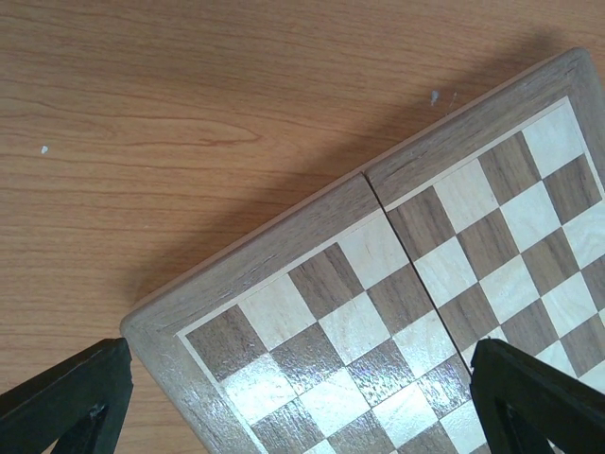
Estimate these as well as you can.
### Estimate how far from the lens the spot at 361,47 is. In millimetres, please. Roughly is fine.
204

### Please report the distance between the lens and the spot at 74,106. In millimetres, please. Roughly is fine.
185

### How far are the spot at 509,306 and the spot at 327,385 from each other? In millimetres, please. Roughly is fine.
112

### When you look at this photo, can you tell me which of the two, the spot at 34,141 or the spot at 595,281, is positioned farther away from the camera that took it?
spot at 595,281

### Find the depth of the spot at 391,383. In millimetres, please. Roughly is fine.
203

### What's the as-the-crow-flies distance from the spot at 361,47 to the spot at 391,383? In millimetres, please. Roughly is fine.
187

